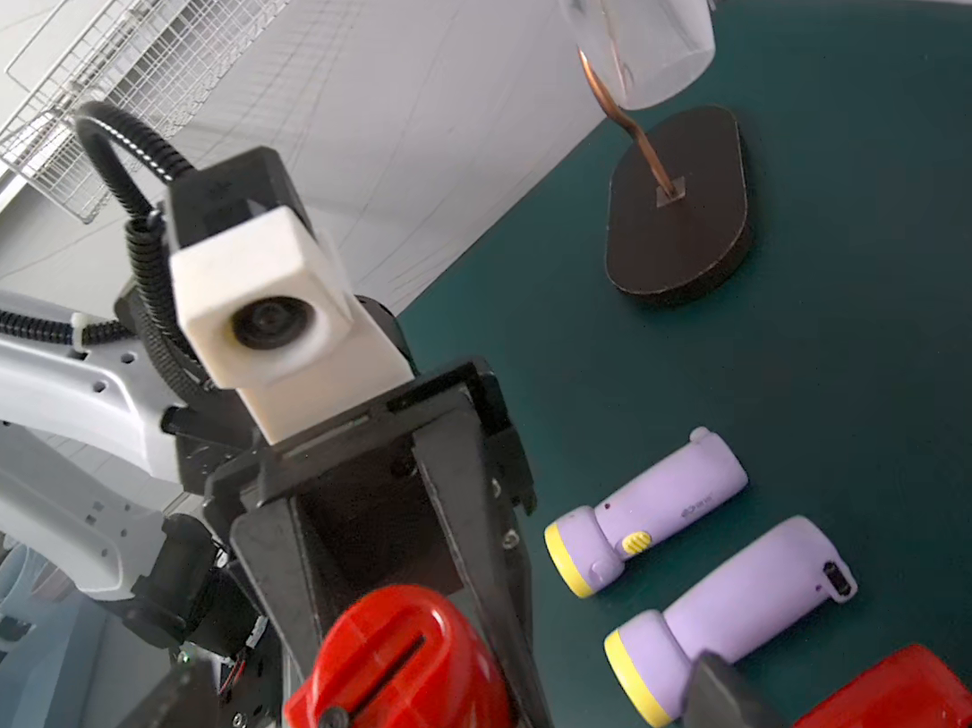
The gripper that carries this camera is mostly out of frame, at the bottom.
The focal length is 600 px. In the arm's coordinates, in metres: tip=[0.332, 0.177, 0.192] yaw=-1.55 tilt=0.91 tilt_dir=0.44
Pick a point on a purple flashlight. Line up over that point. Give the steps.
Purple flashlight: pixel (594, 537)
Going straight down, the gripper lands at: (660, 621)
Offset right in the image ≈ -0.036 m
Offset up in the image ≈ 0.038 m
Image right, in the arm's axes = (cos(yaw), sin(yaw)) = (cos(-1.55), sin(-1.55)) = (0.021, -1.000)
Image up, in the arm's axes = (-sin(yaw), cos(yaw)) = (1.000, 0.021)
Move = offset right × image right + offset up × image up = -0.036 × (0.021, -1.000) + 0.038 × (1.000, 0.021) = (0.037, 0.037) m
Target = tip + move = (0.332, 0.177) + (0.037, 0.037) = (0.369, 0.214) m
Distance to move = √(0.037² + 0.037²) = 0.052 m
Lined up before the move (within 0.02 m)? 0.052 ≥ 0.02, so no
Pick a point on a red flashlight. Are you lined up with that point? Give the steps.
Red flashlight: pixel (905, 721)
Going straight down, the gripper lands at: (660, 621)
Offset right in the image ≈ 0.082 m
Offset up in the image ≈ -0.027 m
Image right, in the arm's axes = (cos(yaw), sin(yaw)) = (cos(-1.55), sin(-1.55)) = (0.021, -1.000)
Image up, in the arm's axes = (-sin(yaw), cos(yaw)) = (1.000, 0.021)
Move = offset right × image right + offset up × image up = 0.082 × (0.021, -1.000) + (-0.027) × (1.000, 0.021) = (-0.025, -0.083) m
Target = tip + move = (0.332, 0.177) + (-0.025, -0.083) = (0.307, 0.094) m
Distance to move = √((-0.025)² + (-0.083)²) = 0.087 m
Lined up (within 0.02 m)? 0.087 ≥ 0.02, so no
